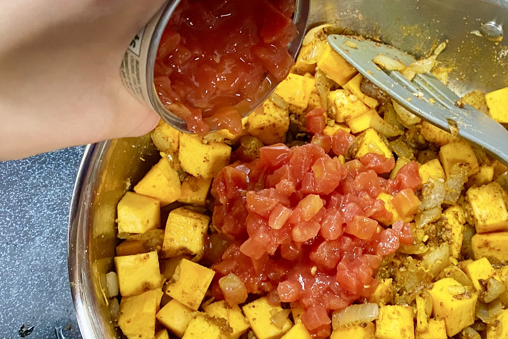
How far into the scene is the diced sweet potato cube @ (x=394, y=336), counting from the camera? 349 mm.
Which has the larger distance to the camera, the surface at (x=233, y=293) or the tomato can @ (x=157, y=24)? The surface at (x=233, y=293).
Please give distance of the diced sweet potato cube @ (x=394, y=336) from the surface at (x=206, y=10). 159 mm.
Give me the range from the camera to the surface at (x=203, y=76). 313 mm.
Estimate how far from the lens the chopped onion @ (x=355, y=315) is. 362 mm.
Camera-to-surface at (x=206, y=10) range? 301 mm.
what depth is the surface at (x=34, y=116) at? 277 mm.
